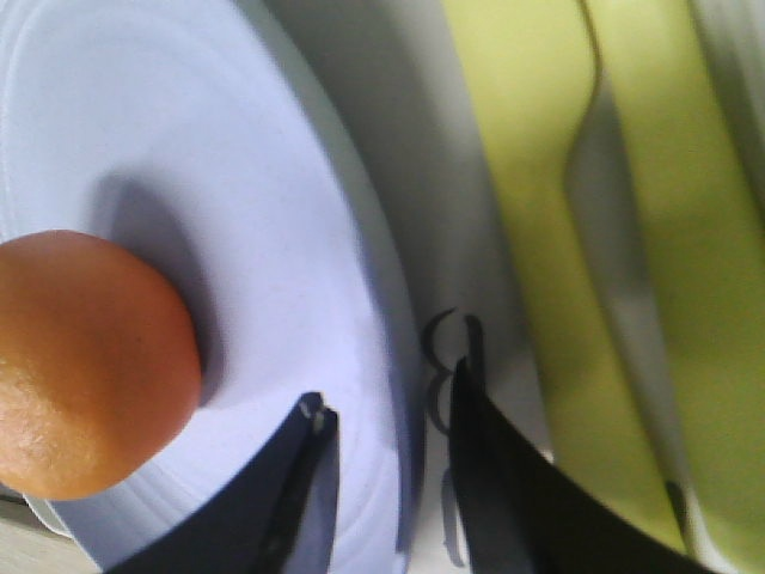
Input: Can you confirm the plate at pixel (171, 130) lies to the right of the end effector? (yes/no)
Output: no
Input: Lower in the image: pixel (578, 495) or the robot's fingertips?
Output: In the image, pixel (578, 495) appears lower than the robot's fingertips.
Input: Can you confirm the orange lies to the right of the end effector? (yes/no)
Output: no
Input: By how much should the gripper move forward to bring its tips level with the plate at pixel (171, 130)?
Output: About 6.1 centimeters along the axis.
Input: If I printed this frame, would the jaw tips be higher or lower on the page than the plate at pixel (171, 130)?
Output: In the frame, the jaw tips appear lower than the plate at pixel (171, 130).
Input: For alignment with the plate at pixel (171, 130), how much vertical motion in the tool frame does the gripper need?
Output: Target offset 5.1 centimeters up.
